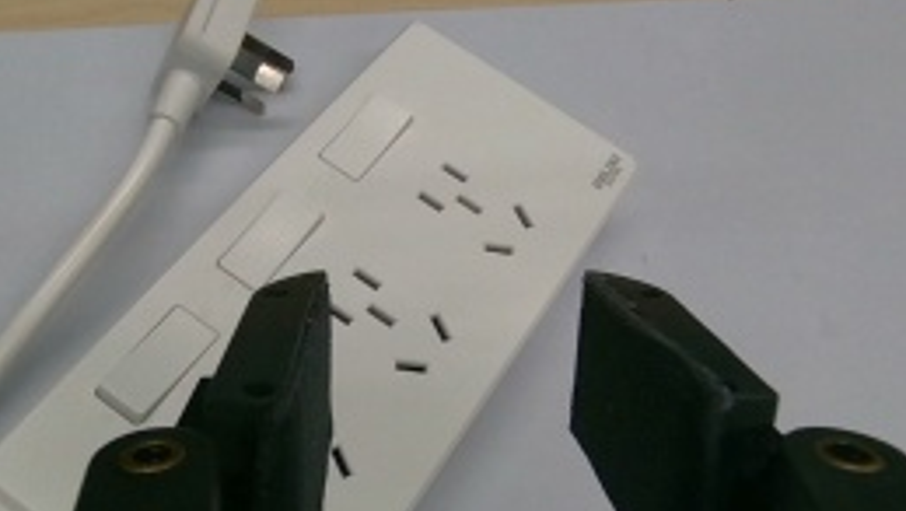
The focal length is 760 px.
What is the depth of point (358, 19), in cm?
26.9
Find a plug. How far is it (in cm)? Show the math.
Pixel: (225, 64)
Edge pixels: (176, 33), (282, 87)
Size in pixels = √((282 − 176)² + (87 − 33)²) = 119 px
Real size ≈ 3.5 cm
Depth = focal length × real size / size in pixels = 760 × 3.5 / 119 = 22.4 cm
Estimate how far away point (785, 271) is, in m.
0.251
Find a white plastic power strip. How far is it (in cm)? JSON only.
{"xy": [442, 194], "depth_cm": 21.4}
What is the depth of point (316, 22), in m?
0.265
